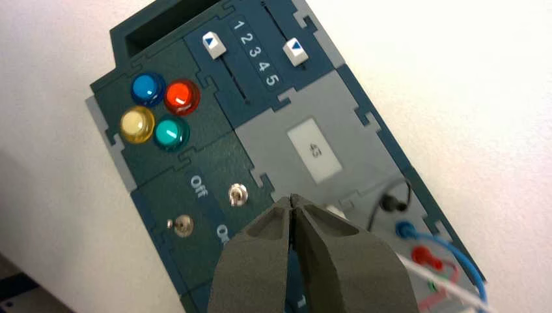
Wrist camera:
the small grey screen at 316,150 camera range	22cm
line length the top slider at 295,53 to the spot at pixel 297,77	2cm
camera range gap the spot at pixel 144,267 over the spot at pixel 368,191	11cm
distance from camera to the spot at pixel 441,205	29cm
